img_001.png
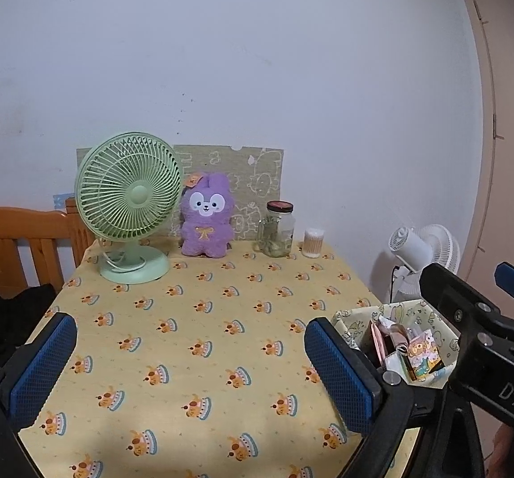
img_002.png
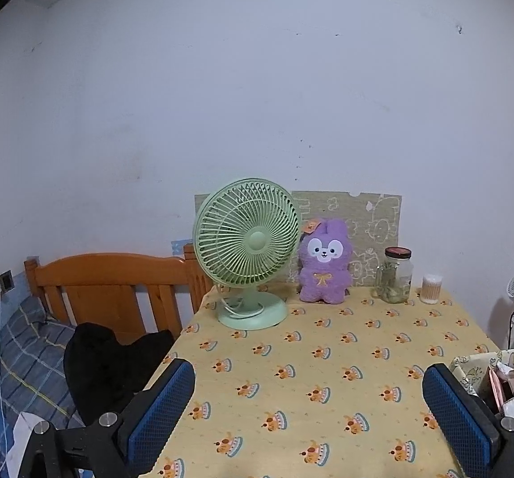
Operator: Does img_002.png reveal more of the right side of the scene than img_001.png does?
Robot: no
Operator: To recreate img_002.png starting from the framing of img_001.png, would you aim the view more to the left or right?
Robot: left
